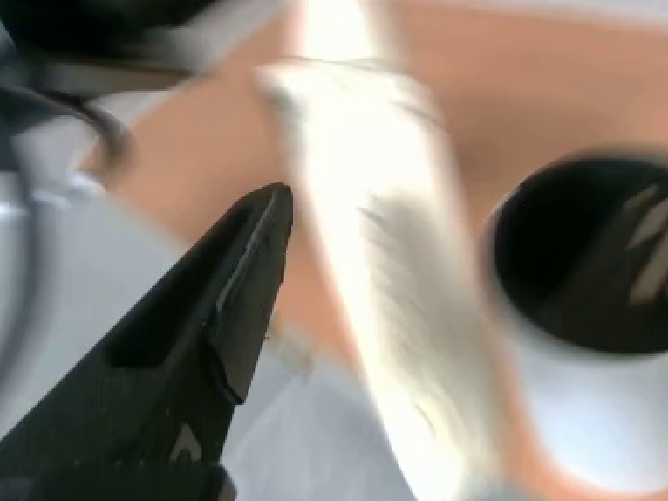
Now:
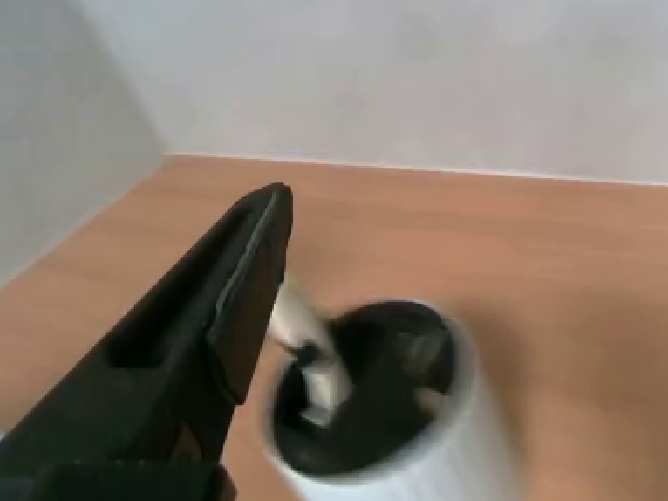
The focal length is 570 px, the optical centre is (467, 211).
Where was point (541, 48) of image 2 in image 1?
out of view
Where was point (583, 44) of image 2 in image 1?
out of view
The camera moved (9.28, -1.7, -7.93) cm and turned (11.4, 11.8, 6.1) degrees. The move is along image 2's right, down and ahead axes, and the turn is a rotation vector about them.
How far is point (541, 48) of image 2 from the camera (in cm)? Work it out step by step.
Match in image 1: out of view, so can't triangulate
Depth ≈ 69.9 cm
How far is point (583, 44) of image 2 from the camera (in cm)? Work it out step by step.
Match in image 1: out of view, so can't triangulate
Depth ≈ 67.5 cm
